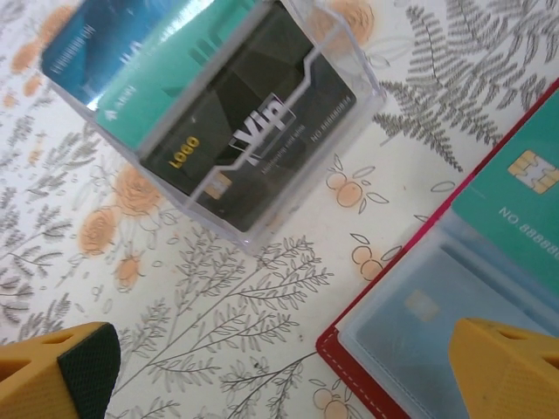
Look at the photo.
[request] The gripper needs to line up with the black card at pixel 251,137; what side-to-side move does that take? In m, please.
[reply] 0.014 m left or so.
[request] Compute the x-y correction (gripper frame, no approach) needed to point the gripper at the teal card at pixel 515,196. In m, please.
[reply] Go 0.071 m right and 0.031 m up.
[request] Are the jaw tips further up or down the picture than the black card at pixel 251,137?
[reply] In the picture, the jaw tips appear further down.
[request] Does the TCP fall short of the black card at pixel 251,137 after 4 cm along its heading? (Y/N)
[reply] Y
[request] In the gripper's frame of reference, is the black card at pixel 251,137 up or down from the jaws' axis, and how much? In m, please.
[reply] You'd move 0.035 m up.
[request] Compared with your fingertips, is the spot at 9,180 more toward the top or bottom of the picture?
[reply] The spot at 9,180 is nearer the top of the picture than the fingertips.
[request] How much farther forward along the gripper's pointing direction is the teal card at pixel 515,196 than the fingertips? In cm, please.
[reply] I'd say 2.7 cm.
